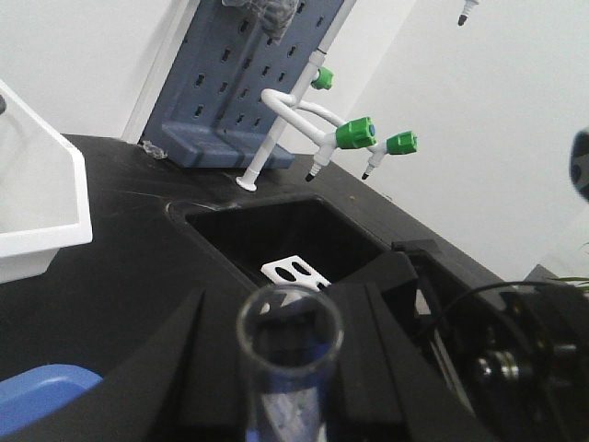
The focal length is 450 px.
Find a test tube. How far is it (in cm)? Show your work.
Position in the image: (286, 395)
Edges: (241, 362), (335, 362)
Size in pixels = 335 - 241 = 94 px
Actual size ~ 1.7 cm
Depth = focal length * actual size / size in pixels = 450 * 1.7 / 94 = 8.1 cm
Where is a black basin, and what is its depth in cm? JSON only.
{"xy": [276, 226], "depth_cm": 83.4}
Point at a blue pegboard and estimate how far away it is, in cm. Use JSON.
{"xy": [231, 84], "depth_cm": 84.6}
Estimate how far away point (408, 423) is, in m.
0.070
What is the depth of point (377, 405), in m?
0.075
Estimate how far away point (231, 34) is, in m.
0.773
